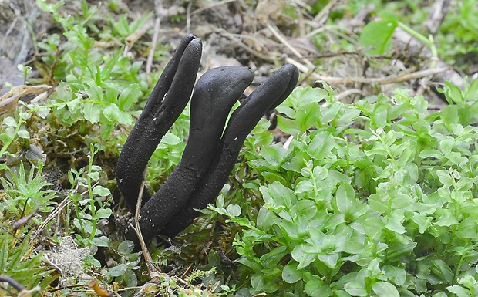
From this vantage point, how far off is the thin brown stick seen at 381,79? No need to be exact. About 340 mm
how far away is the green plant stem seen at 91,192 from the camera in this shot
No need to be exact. About 217 mm
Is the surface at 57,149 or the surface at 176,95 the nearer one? The surface at 176,95
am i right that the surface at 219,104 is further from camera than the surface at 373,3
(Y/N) N
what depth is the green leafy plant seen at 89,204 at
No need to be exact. About 232 mm
